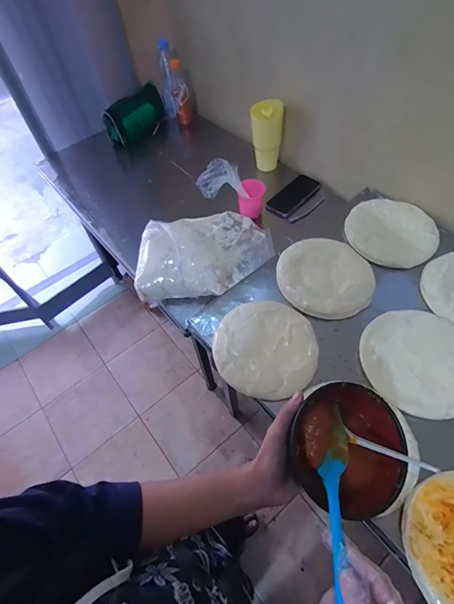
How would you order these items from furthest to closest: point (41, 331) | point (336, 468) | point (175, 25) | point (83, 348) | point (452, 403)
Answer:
point (41, 331), point (83, 348), point (175, 25), point (452, 403), point (336, 468)

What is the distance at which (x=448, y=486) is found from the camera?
1.603 ft

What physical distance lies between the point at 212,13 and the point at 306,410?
1229 millimetres

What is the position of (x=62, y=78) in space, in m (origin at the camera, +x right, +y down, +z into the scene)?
(-0.576, -0.786, 1.154)

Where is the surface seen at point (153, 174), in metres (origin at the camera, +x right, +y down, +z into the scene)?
(-0.285, -0.496, 1.276)

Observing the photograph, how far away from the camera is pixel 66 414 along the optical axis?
1.403 metres

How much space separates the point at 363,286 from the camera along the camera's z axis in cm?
67.8

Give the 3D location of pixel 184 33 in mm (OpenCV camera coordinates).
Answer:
(-147, -929, 1138)

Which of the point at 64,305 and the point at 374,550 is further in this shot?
the point at 64,305

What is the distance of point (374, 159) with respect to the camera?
83.7 centimetres

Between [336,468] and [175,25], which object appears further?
[175,25]

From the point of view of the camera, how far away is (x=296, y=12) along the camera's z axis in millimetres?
903

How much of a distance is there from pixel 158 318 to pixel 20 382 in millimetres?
677

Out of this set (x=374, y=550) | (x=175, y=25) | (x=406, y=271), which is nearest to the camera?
(x=406, y=271)

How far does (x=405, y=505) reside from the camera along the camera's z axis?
0.481m

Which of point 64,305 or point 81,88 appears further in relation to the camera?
point 64,305

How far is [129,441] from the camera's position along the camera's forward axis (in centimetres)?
132.2

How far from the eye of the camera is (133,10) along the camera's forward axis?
1.151 m

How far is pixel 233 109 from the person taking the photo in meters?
1.218

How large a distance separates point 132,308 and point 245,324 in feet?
3.744

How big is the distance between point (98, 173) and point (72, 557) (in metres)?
1.241

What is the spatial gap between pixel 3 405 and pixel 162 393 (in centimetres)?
72.5

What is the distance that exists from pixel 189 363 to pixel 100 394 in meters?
0.404
